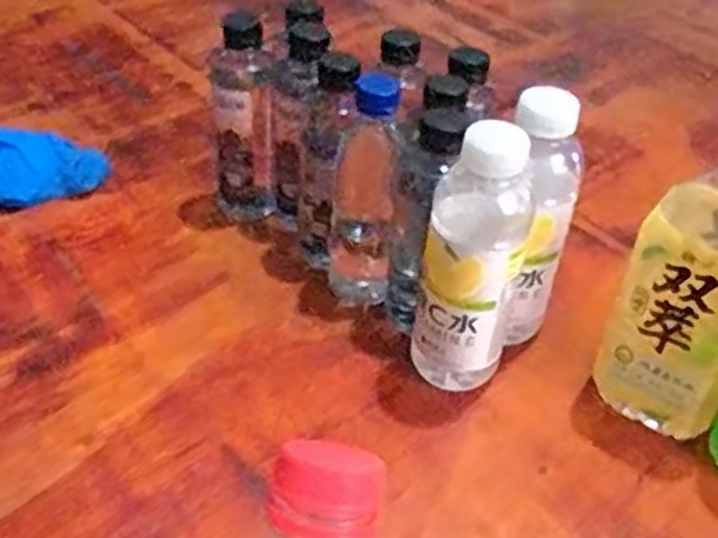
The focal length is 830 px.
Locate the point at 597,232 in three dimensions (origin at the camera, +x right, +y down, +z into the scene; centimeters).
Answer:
(21.5, -3.3, 74.2)

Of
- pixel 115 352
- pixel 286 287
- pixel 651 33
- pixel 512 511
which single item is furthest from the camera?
pixel 651 33

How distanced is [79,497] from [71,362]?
0.379 ft

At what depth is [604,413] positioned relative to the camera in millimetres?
587

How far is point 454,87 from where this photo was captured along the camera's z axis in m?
0.594

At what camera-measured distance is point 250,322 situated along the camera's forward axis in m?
0.643

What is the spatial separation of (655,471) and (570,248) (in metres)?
0.239

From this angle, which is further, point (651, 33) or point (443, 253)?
point (651, 33)

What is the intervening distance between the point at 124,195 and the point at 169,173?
0.058 m

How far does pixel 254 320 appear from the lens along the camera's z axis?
0.645 meters

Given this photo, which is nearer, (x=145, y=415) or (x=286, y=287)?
(x=145, y=415)

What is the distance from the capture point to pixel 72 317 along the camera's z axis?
63.3 cm

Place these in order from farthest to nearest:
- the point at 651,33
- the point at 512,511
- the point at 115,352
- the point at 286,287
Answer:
1. the point at 651,33
2. the point at 286,287
3. the point at 115,352
4. the point at 512,511

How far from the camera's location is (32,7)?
3.657ft

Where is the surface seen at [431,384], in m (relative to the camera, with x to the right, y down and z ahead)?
(0.052, 0.083, 0.598)

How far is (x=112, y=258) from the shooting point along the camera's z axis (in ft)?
2.268

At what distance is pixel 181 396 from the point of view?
1.905 ft

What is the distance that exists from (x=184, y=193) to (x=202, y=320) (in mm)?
179

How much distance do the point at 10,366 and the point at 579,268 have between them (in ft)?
1.525

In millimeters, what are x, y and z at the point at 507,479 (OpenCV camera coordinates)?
(97, 138, 539)

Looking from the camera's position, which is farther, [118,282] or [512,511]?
[118,282]

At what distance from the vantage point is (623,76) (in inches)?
39.95

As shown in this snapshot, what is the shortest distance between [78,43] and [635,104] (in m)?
0.680
